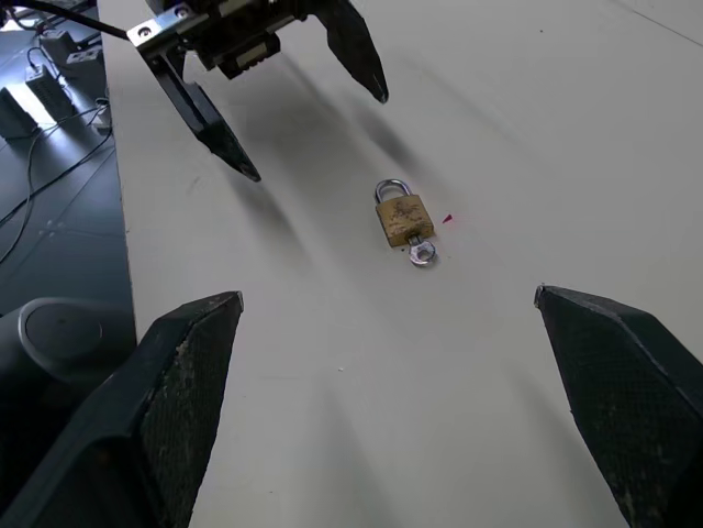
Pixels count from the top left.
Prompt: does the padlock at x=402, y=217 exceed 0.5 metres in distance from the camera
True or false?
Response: false

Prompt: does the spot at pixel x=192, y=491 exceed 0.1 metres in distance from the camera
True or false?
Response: false

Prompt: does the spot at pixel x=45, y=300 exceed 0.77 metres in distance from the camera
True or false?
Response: false

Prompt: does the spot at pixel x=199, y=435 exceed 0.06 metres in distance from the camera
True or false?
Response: true

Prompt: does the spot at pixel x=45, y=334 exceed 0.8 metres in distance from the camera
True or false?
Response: false

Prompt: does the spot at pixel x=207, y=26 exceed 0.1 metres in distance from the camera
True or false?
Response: true

